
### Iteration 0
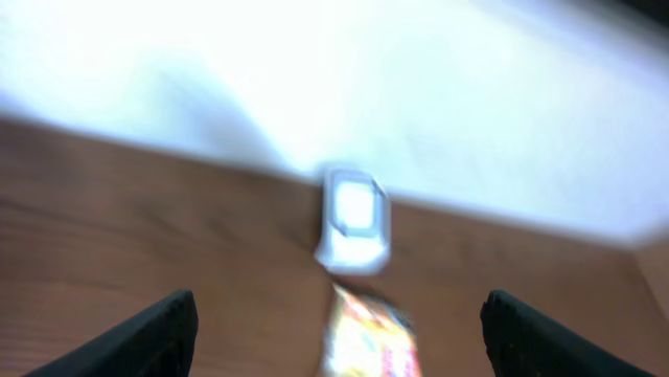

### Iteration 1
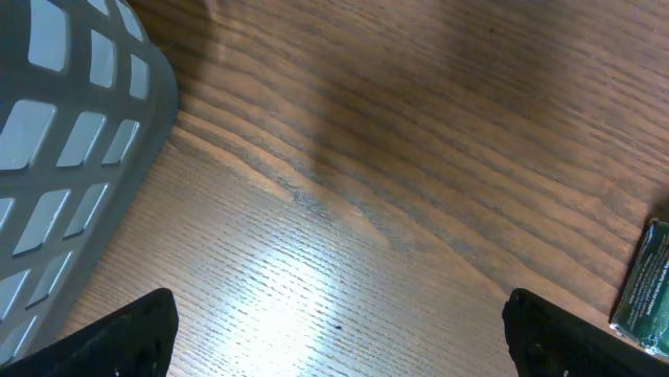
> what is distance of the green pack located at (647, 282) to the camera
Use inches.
7
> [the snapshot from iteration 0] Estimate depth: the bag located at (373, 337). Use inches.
17
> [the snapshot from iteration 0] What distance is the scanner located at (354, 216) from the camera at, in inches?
19
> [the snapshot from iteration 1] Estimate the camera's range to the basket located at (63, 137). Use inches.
4
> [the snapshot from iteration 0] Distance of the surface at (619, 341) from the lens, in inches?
26
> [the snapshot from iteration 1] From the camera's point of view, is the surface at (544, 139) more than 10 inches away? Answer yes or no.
no
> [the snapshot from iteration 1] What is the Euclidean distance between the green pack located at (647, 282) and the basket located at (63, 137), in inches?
10
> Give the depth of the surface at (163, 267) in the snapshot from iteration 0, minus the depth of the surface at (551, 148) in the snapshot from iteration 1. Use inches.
10
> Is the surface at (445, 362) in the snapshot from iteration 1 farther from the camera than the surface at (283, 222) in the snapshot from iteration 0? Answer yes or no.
no
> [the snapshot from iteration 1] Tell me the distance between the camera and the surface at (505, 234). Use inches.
7
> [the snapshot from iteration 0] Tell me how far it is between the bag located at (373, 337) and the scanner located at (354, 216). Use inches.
6
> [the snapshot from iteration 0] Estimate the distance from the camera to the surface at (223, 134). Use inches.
19
